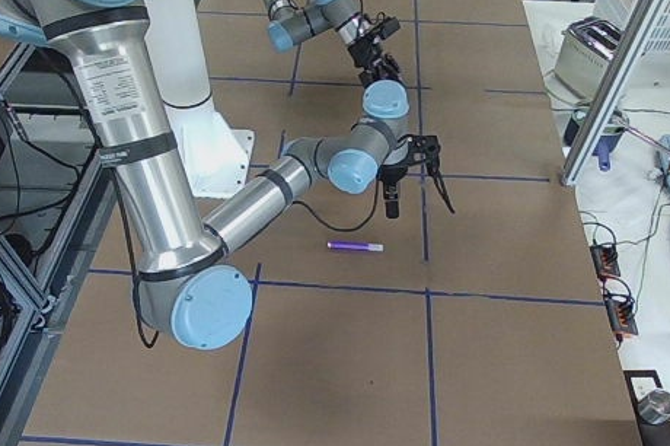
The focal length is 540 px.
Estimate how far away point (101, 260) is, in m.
1.291
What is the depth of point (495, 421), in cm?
105.7
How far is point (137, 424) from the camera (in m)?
1.057
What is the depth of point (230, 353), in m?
1.150
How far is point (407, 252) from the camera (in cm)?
130.8
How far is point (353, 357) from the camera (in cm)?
114.1
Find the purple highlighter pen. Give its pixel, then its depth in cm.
(332, 244), 131.5 cm
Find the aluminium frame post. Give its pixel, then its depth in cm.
(624, 77), 116.9 cm
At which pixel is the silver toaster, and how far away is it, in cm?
(587, 47), 174.5 cm
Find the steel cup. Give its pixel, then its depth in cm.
(657, 407), 108.4 cm
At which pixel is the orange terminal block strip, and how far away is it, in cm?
(619, 309), 129.5 cm
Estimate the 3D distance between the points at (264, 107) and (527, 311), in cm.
98.3
